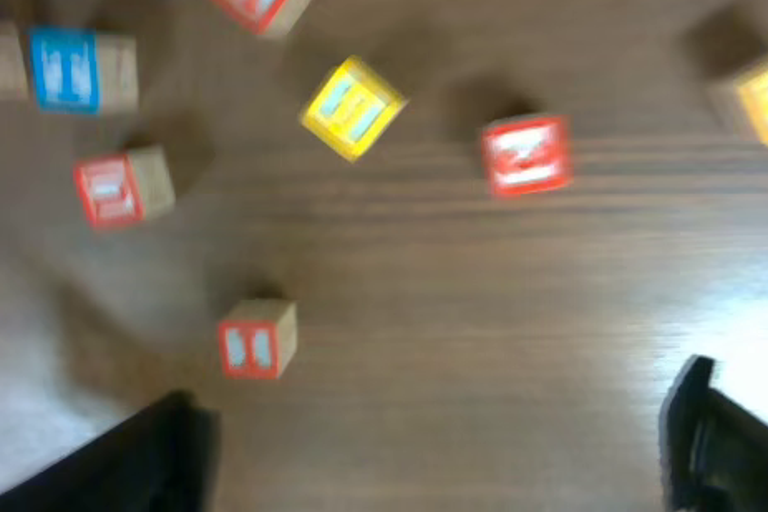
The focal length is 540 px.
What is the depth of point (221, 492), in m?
0.340
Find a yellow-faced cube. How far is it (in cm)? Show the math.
Position in the image: (357, 103)
Edge pixels: (326, 141), (378, 77)
Apparent size = sqrt((378 - 326)^2 + (141 - 77)^2) = 82 px
Real size: about 3.6 cm
Distance from the camera = focal length * real size / apparent size = 540 * 3.6 / 82 = 23.7 cm
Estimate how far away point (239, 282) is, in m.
0.296
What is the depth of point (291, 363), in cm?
30.7
